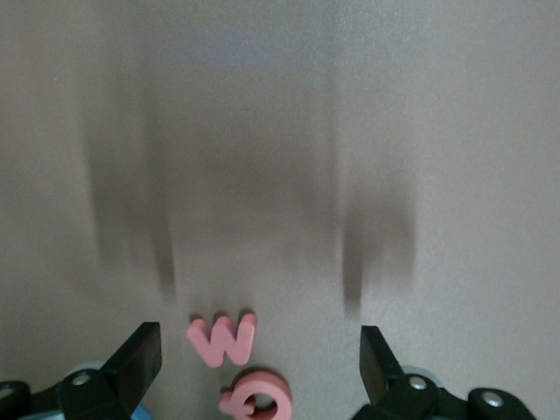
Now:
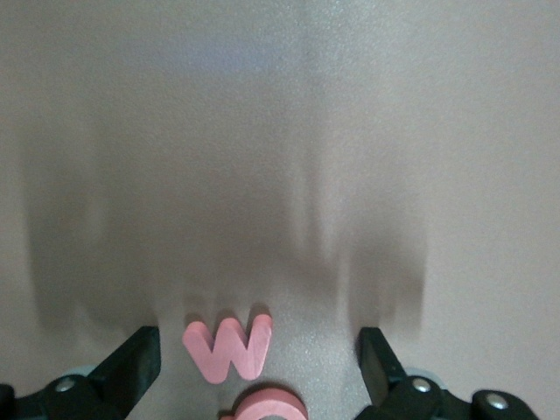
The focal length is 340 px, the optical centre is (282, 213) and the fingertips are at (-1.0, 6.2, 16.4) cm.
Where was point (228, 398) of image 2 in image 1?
[228, 378]
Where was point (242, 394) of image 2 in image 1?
[238, 375]
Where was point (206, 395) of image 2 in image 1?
[210, 376]
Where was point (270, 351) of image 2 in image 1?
[257, 342]
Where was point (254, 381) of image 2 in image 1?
[245, 366]
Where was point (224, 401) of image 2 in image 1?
[225, 379]
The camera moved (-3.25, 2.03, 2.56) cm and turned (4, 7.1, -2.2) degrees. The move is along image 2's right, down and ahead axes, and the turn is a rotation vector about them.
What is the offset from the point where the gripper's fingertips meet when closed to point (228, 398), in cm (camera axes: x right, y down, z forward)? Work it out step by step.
Same point in image 1: (228, 378)
Lens distortion: small
Corrected for the turn = (228, 378) rotated by (-4, -7.1, 2.2) degrees = (173, 411)
Shift in x = 173 - 228 = -55 px
Pixels from centre = 173 - 282 = -109 px
Depth = (focal length · move right - pixels from centre · move ahead) / shift = (340 · (-3.25) - (-109) · 2.56) / (-55) = (-1105 - (-279.04)) / (-55) = -825.96 / (-55) = 15.0 cm
Right of the camera = (x - centre x) · depth / focal length = (228 - 282) · 15.0 / 340 = -2.4 cm
Down from the camera = (y - centre y) · depth / focal length = (398 - 213) · 15.0 / 340 = 8.2 cm
Offset = (right, down, depth) - fingertips = (-2.4, 8.2, 15.0) - (-1.0, 6.2, 16.4) = (-1.4, 2.0, -1.4) cm
Would the fingertips close on that exact spot? maybe
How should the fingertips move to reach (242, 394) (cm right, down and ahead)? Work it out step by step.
Same point in image 1: (238, 375)
Lens distortion: small
Corrected for the turn = (238, 375) rotated by (-4, -7.1, 2.2) degrees = (185, 407)
Shift in x = 185 - 242 = -57 px
Pixels from centre = 185 - 282 = -97 px
Depth = (focal length · move right - pixels from centre · move ahead) / shift = (340 · (-3.25) - (-97) · 2.56) / (-57) = (-1105 - (-248.32)) / (-57) = -856.68 / (-57) = 15.0 cm
Right of the camera = (x - centre x) · depth / focal length = (242 - 282) · 15.0 / 340 = -1.8 cm
Down from the camera = (y - centre y) · depth / focal length = (394 - 213) · 15.0 / 340 = 8.0 cm
Offset = (right, down, depth) - fingertips = (-1.8, 8.0, 15.0) - (-1.0, 6.2, 16.4) = (-0.8, 1.8, -1.4) cm
Would the fingertips close on that exact spot? maybe
